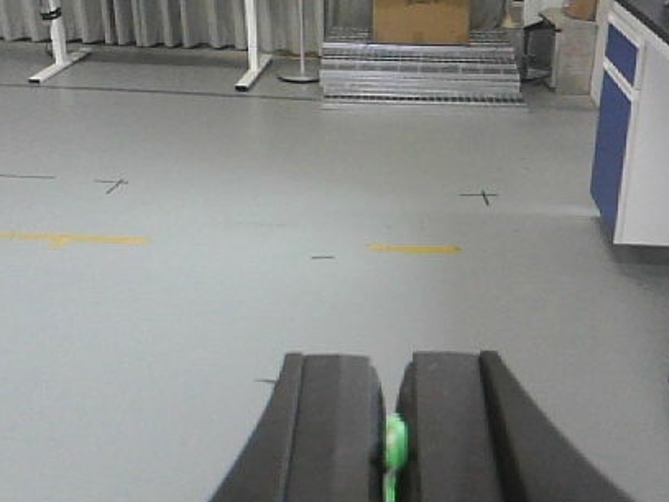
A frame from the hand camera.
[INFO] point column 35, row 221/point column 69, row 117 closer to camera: Point column 35, row 221
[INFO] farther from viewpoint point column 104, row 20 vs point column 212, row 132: Point column 104, row 20
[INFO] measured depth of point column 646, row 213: 7.3 ft
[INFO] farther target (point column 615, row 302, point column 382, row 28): Point column 382, row 28
